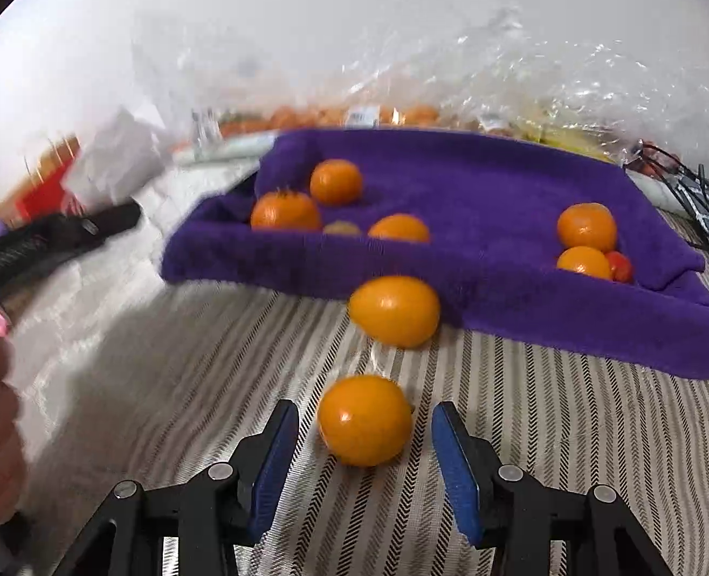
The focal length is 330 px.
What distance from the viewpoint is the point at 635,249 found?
0.172 meters

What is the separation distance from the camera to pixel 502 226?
0.707 feet

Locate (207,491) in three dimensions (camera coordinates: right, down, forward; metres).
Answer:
(-0.036, 0.047, 0.063)

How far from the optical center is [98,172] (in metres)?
0.445

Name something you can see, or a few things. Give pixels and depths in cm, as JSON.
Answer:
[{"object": "striped bed", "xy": [548, 443], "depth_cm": 10.7}]

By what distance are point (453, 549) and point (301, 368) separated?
0.103m

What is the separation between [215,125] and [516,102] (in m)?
0.367

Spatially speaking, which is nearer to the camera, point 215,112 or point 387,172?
point 387,172

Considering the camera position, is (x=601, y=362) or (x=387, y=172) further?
(x=387, y=172)

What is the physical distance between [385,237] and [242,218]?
125 mm

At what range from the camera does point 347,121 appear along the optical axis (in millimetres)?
395

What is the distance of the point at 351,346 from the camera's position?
0.517ft

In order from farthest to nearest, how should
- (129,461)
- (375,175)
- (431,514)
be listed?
(375,175) → (129,461) → (431,514)

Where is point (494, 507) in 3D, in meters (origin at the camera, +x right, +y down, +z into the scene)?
(0.033, 0.052, 0.062)

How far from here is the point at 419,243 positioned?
0.493 feet

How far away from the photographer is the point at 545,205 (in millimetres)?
234

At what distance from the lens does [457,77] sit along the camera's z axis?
1.137 ft

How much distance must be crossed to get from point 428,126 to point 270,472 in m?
0.383
